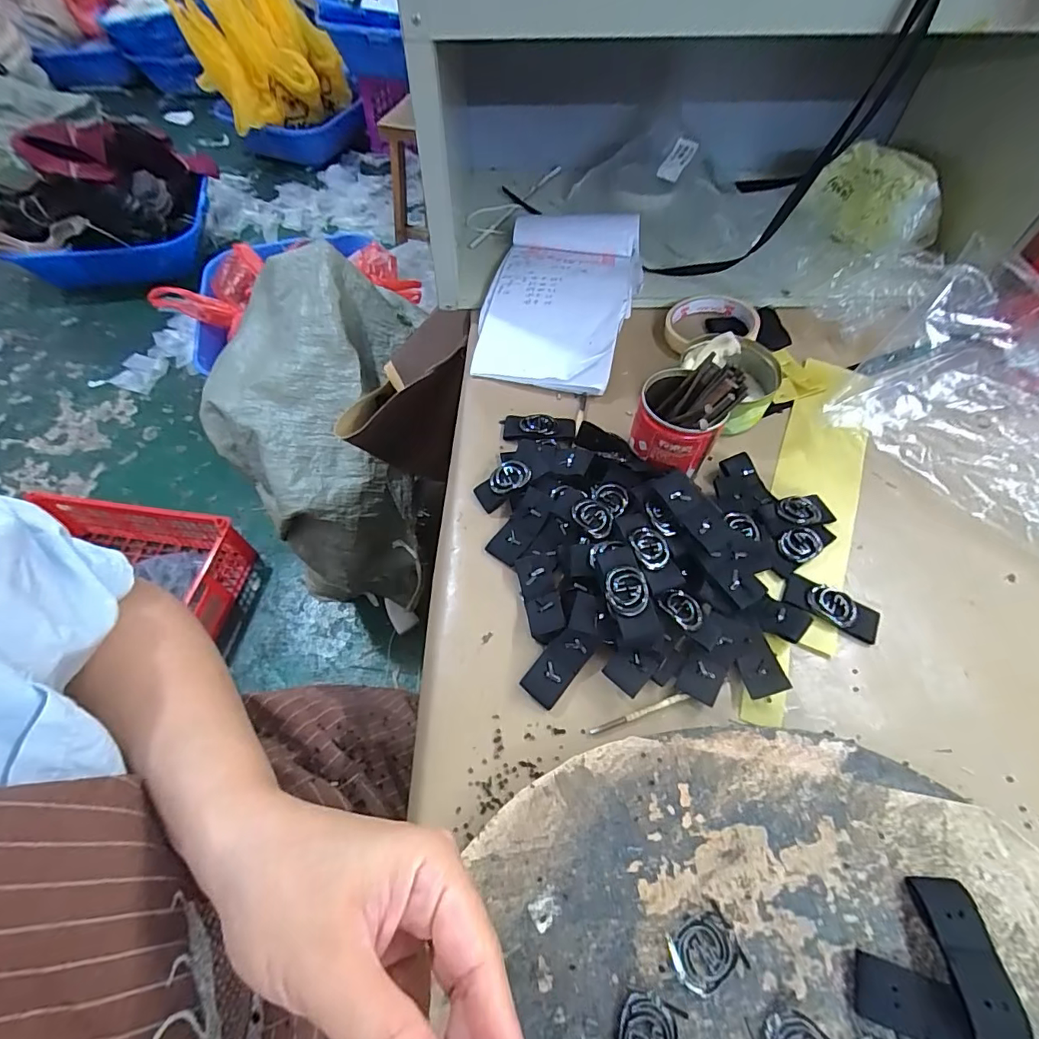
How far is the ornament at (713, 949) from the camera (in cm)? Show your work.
Endpoints: (683, 921), (725, 981)
Actual size ≈ 3.5 cm
Size in the image = √((725 - 683)² + (981 - 921)²) = 73 px
Focal length ≈ 500 px
Distance from the camera = focal length · actual size / size in the image = 500 · 3.5 / 73 = 24.0 cm
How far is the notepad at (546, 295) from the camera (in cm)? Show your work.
Endpoints: (564, 215), (564, 393)
Actual size ≈ 18.0 cm
Size in the image = 393 - 215 = 178 px
Distance from the camera = focal length · actual size / size in the image = 500 · 18.0 / 178 = 50.6 cm
